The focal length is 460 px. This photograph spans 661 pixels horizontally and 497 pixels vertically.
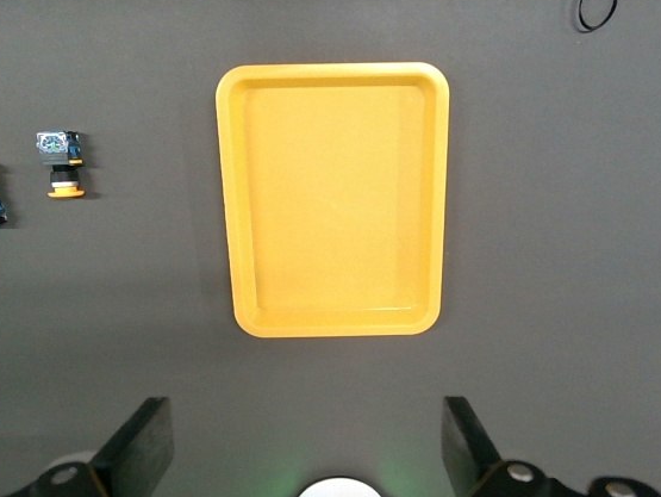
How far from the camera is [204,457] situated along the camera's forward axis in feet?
2.266

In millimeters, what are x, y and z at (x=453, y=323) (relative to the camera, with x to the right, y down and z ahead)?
(168, 103, 631)

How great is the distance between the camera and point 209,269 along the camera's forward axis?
609 mm

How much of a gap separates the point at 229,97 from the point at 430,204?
0.268 m

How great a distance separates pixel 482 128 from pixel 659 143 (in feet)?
0.723

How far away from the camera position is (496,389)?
0.659 meters

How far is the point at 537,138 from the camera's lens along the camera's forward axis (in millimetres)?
563

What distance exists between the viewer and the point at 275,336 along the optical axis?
0.606 m

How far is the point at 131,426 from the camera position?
0.128m

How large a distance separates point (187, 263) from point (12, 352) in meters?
0.292

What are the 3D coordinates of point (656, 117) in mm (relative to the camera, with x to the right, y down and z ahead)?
(396, -159, 556)

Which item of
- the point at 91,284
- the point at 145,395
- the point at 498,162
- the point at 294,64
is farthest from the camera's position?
the point at 145,395

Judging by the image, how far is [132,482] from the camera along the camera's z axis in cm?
12.2

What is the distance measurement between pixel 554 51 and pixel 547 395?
1.514 ft

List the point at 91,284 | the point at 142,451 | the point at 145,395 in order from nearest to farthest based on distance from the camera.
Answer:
the point at 142,451 < the point at 91,284 < the point at 145,395

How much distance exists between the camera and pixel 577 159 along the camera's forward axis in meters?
0.570

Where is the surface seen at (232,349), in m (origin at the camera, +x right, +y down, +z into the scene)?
(-0.136, 0.141, 0.642)

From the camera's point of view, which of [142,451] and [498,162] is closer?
[142,451]

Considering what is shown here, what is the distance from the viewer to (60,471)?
0.344ft

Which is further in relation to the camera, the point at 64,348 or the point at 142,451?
the point at 64,348

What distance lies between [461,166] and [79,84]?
18.63 inches

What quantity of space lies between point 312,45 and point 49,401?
615 millimetres

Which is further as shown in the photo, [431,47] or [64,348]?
[64,348]
